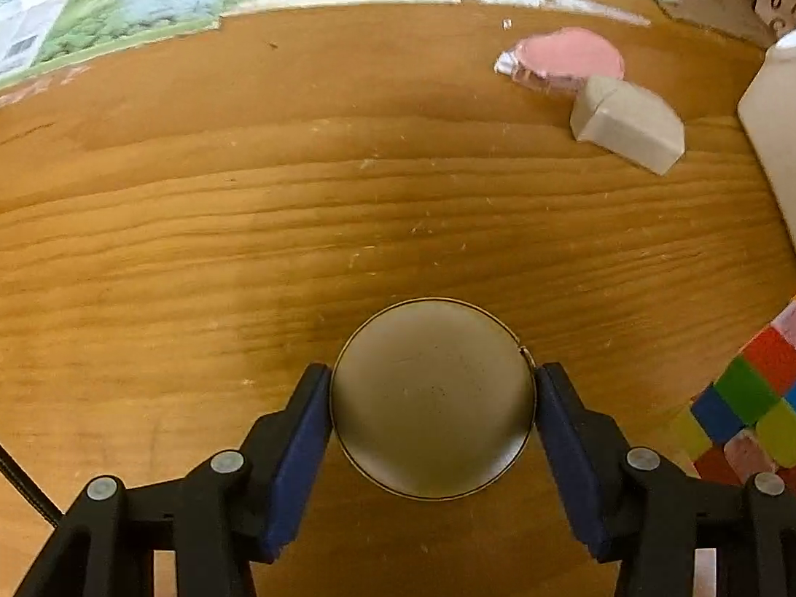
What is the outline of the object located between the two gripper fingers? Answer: Round, like a disc.
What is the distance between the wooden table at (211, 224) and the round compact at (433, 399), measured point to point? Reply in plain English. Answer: Roughly 125 mm in a straight line.
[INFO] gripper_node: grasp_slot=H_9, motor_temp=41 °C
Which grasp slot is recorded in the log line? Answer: H_9
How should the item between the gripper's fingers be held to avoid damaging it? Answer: Gently, by its opposite edges.
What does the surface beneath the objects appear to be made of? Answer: It appears to be made of wood.
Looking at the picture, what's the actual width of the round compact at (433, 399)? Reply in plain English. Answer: It measures about 52 mm.
